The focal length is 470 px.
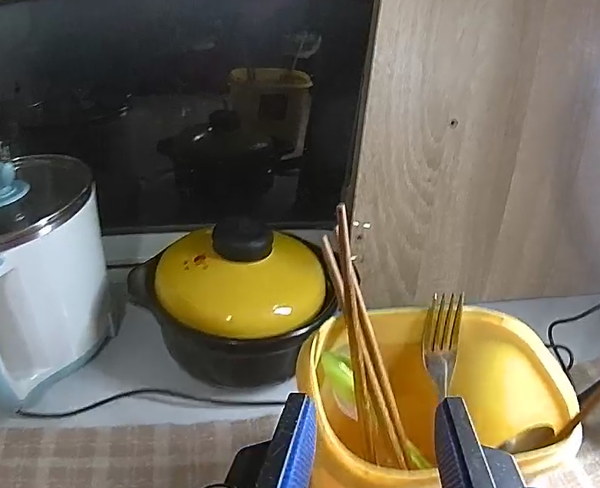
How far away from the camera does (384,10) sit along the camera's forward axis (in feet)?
1.233

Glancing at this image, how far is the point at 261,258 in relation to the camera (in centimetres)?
37.5

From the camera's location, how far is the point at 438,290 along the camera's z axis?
20.18 inches

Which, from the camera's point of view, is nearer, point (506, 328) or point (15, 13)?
point (506, 328)

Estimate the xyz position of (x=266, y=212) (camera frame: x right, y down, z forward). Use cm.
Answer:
(-4.1, -3.8, 57.8)

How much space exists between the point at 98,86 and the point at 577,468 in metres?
0.595

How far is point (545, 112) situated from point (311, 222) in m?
0.309

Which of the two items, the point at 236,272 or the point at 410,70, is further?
the point at 410,70

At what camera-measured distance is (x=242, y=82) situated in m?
0.488

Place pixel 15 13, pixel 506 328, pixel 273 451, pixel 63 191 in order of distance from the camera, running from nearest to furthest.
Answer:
pixel 273 451 → pixel 506 328 → pixel 63 191 → pixel 15 13

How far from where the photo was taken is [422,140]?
1.425ft

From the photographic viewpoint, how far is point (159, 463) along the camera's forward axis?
317mm

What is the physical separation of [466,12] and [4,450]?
550 millimetres

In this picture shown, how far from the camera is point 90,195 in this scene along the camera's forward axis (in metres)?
0.373

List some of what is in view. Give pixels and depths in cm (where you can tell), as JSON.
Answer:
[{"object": "yellow tub", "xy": [433, 481]}, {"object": "pale wooden board", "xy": [486, 128], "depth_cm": 43.9}]

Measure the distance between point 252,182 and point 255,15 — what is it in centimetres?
19.3

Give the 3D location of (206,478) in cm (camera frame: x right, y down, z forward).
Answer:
(-7.3, 16.7, 31.1)

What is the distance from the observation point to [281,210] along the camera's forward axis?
0.579m
